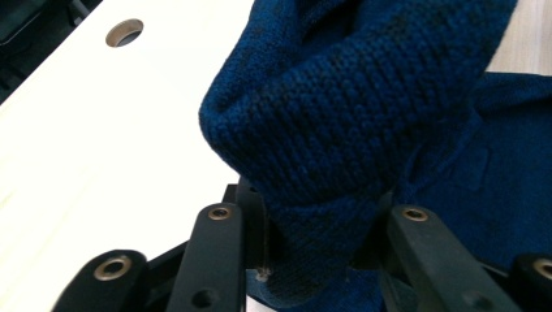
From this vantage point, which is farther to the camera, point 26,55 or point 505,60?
point 26,55

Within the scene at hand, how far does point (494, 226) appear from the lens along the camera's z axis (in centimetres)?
16.9

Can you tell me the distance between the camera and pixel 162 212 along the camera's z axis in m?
0.217

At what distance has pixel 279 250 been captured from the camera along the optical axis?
0.081 metres

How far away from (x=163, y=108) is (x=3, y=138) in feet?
0.593

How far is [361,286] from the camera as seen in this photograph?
0.155 metres

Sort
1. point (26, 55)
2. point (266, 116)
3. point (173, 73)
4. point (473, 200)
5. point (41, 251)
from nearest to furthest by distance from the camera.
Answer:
1. point (266, 116)
2. point (473, 200)
3. point (41, 251)
4. point (173, 73)
5. point (26, 55)

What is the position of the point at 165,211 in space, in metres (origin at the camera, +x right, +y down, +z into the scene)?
(-0.085, 0.042, 0.217)

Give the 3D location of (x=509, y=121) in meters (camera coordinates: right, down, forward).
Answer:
(0.161, -0.024, 0.193)

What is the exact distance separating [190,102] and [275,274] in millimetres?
216

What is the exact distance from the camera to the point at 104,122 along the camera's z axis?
276mm

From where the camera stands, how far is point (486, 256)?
162 millimetres

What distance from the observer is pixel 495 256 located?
161 mm

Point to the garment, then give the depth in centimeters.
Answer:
(352, 117), 5.5 centimeters

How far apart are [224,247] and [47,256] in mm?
234

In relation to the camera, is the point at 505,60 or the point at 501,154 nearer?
the point at 501,154

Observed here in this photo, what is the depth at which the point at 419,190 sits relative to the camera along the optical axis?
185mm
